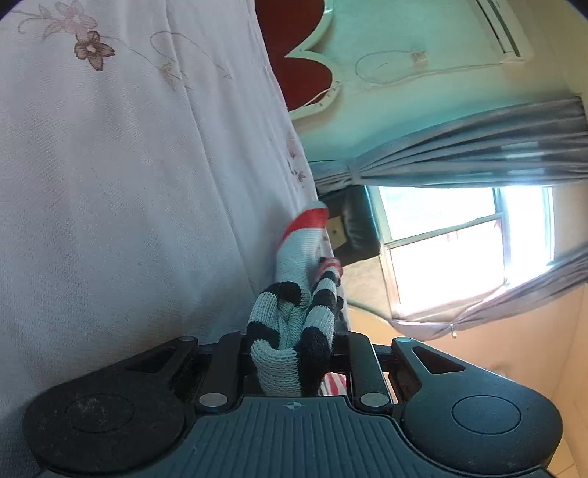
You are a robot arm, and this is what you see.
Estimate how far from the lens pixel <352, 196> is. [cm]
148.7 centimetres
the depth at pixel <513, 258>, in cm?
153.6 centimetres
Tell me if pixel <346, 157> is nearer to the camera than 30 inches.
no
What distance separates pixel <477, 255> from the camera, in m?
1.598 metres
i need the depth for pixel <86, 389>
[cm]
5.3 centimetres
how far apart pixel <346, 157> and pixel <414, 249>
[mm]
738 millimetres
